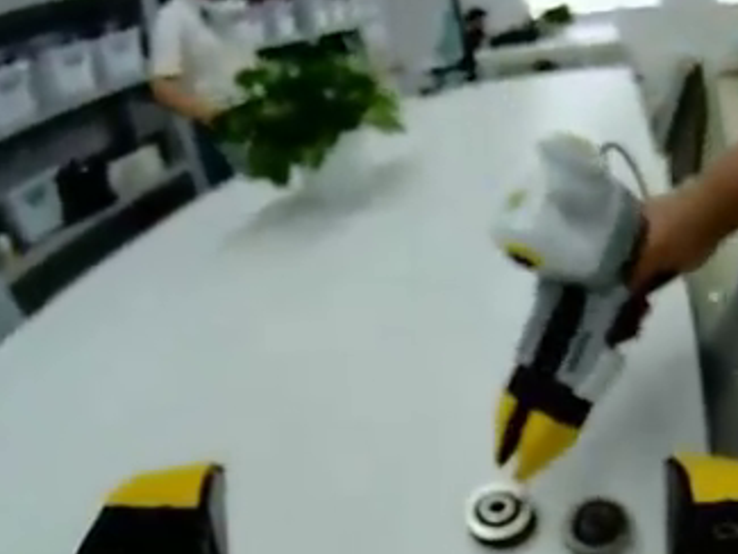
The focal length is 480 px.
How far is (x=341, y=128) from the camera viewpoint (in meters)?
0.85

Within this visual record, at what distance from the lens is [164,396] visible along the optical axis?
51.5cm

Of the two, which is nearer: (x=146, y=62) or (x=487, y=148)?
(x=487, y=148)

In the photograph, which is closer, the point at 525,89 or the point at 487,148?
the point at 487,148

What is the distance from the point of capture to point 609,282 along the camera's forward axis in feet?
0.81

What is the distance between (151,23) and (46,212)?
109.7 cm

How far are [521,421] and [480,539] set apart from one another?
0.08m

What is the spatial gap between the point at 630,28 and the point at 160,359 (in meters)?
4.97

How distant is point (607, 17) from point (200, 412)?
5.07 meters

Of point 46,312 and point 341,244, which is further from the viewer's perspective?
point 46,312

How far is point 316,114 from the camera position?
817 mm

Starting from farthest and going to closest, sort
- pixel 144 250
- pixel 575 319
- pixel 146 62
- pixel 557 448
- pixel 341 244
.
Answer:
pixel 146 62, pixel 144 250, pixel 341 244, pixel 575 319, pixel 557 448

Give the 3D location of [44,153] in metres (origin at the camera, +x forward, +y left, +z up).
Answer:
(2.141, 1.800, 0.618)

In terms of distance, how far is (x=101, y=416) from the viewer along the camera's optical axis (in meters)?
0.51

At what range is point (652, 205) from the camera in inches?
10.33

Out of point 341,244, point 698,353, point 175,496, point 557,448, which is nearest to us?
point 175,496

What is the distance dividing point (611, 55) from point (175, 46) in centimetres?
253.6

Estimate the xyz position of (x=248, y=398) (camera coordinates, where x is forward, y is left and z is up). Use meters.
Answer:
(0.472, 0.124, -0.124)

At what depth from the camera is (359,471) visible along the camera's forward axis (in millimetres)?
355

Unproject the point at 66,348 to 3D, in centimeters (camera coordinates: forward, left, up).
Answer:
(70.0, 51.7, -12.9)

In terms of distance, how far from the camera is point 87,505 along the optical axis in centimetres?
37.9

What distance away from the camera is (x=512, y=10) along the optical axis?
4.34 m

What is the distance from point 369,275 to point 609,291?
40.4 centimetres
